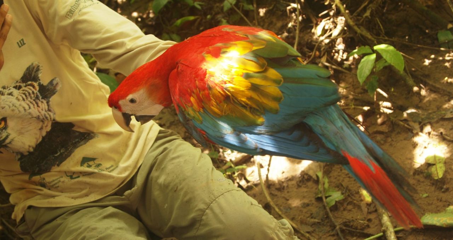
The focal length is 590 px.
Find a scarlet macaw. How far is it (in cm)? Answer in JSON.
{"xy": [260, 106], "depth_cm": 108.9}
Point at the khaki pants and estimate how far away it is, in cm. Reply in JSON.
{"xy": [163, 204], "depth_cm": 138.2}
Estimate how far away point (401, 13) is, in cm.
200.7
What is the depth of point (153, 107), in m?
1.21
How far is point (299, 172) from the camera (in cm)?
174.0
